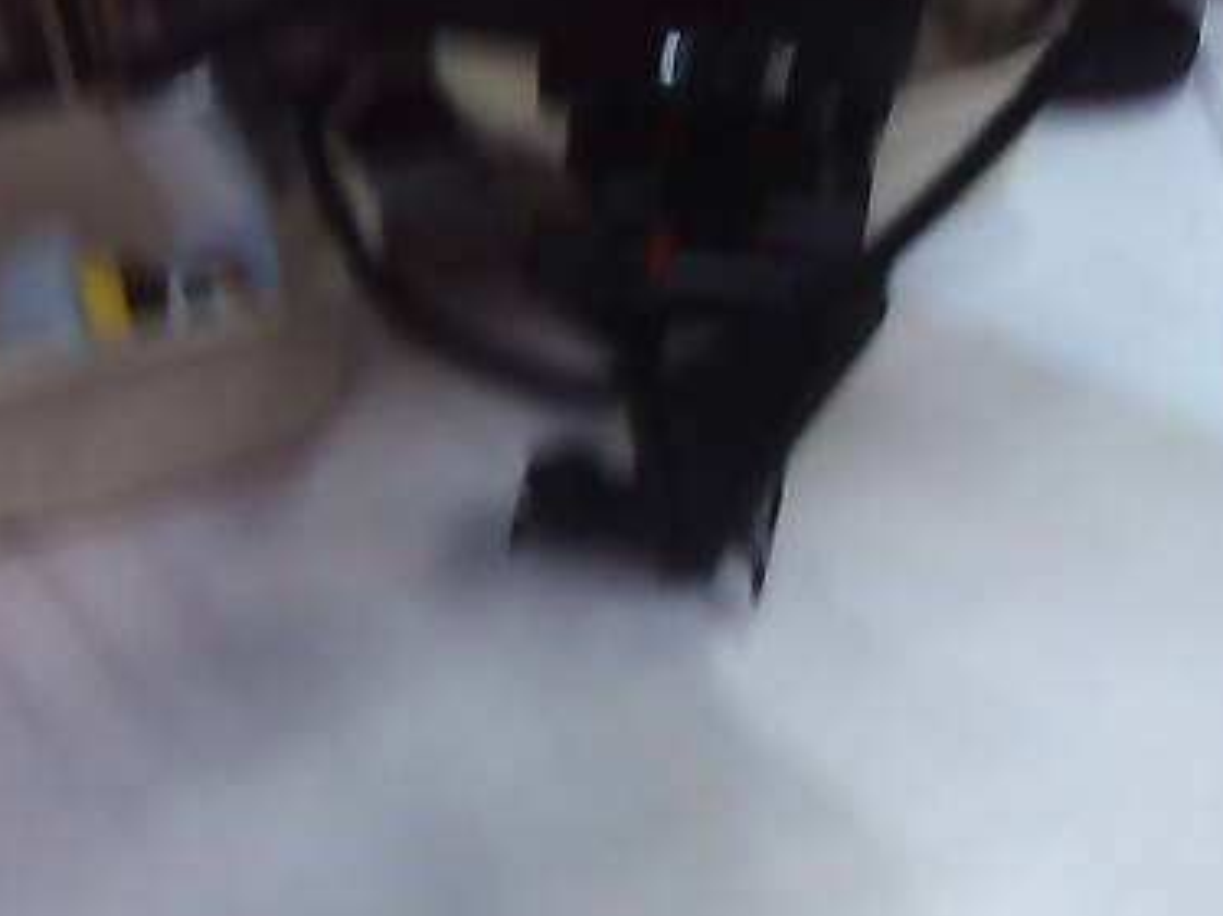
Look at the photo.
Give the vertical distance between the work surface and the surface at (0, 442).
3.1 cm
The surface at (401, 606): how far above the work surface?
0.0 cm
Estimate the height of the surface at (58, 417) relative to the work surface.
3.4 cm
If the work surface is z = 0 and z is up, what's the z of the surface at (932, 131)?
3.7 cm
